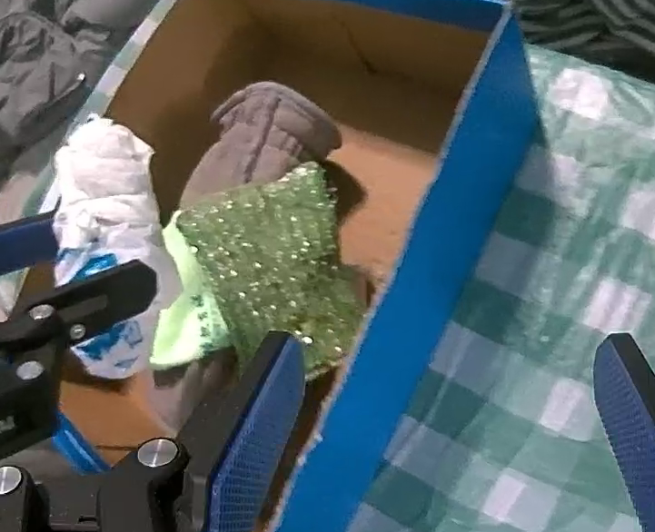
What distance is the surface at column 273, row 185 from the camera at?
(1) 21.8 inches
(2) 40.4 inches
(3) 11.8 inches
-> (3) 11.8 inches
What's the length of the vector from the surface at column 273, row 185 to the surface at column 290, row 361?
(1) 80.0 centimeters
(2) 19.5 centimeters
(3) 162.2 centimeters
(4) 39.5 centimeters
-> (2) 19.5 centimeters
